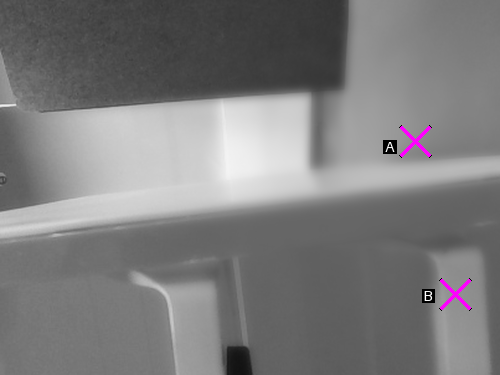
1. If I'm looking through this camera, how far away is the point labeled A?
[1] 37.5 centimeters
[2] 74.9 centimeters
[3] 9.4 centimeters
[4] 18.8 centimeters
1
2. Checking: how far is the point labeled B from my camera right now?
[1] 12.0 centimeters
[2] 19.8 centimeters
1
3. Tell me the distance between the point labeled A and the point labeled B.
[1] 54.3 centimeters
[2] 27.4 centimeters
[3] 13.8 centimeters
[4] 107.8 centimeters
2
